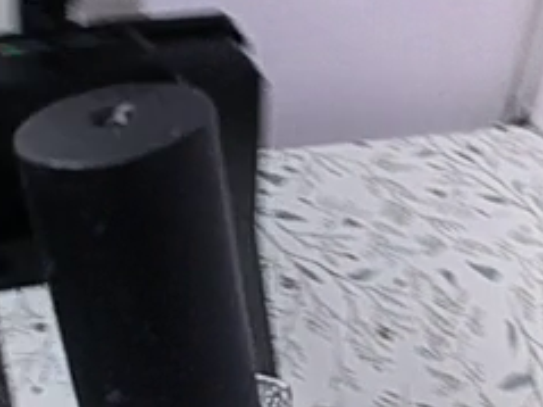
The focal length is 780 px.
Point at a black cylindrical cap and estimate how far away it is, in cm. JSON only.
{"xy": [121, 162], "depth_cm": 4.9}
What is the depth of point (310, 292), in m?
0.625
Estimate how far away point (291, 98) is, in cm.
84.0
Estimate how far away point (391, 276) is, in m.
0.644
